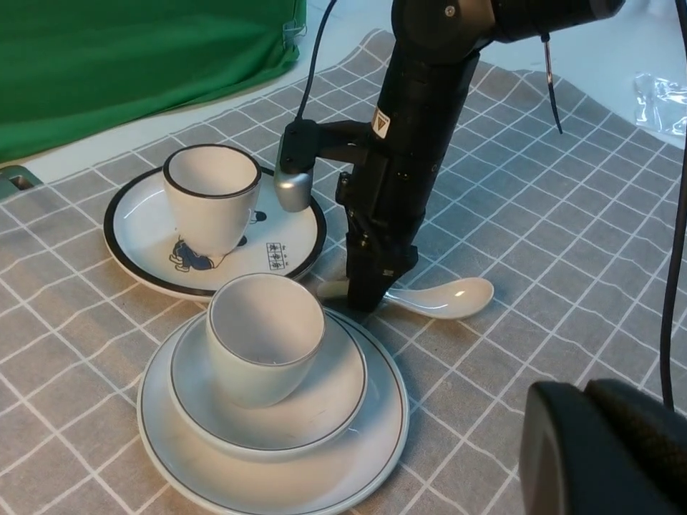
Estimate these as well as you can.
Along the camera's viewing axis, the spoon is 0.538 m out.
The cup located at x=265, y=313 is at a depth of 0.426 m.
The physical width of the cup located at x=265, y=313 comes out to 0.069 m.
